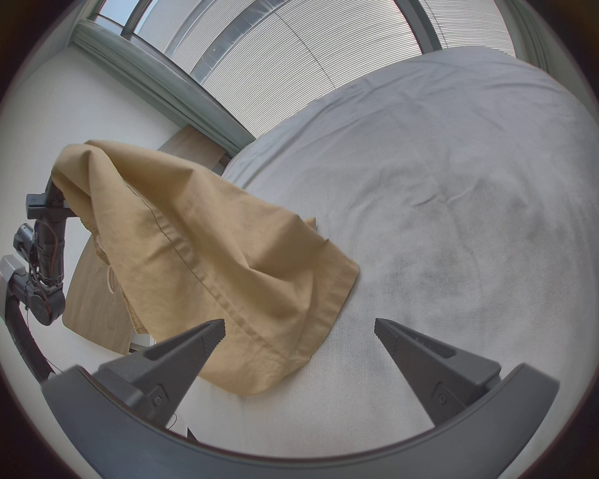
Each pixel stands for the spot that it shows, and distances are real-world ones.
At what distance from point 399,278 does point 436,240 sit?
0.179 ft

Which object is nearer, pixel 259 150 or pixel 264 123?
pixel 259 150

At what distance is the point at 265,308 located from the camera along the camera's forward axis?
14.0cm

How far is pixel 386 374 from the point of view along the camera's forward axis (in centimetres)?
10.3

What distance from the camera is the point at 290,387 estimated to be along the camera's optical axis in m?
0.144

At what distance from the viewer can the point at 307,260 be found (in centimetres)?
15.9

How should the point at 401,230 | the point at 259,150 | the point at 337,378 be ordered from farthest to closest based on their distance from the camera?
the point at 259,150
the point at 401,230
the point at 337,378

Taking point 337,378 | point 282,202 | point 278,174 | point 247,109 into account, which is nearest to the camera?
point 337,378

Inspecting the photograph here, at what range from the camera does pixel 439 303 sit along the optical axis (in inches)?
4.16

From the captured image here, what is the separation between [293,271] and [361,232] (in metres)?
0.097

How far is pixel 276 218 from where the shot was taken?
141mm

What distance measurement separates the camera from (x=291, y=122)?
2.337 ft

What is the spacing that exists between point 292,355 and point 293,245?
0.111 meters

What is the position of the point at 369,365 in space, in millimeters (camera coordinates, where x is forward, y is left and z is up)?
(116, -63, -114)

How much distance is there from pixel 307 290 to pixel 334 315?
0.143 feet

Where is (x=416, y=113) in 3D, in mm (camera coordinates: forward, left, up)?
(222, -231, 247)

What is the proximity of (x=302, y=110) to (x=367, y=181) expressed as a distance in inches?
32.48

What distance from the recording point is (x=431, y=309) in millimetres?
108

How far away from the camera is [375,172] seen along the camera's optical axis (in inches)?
8.60

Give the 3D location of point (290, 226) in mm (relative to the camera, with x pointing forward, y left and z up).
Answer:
(139, 8, 12)

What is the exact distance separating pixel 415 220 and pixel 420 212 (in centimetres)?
1.2

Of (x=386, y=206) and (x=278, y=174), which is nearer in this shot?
(x=386, y=206)

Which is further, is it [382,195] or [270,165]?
[270,165]
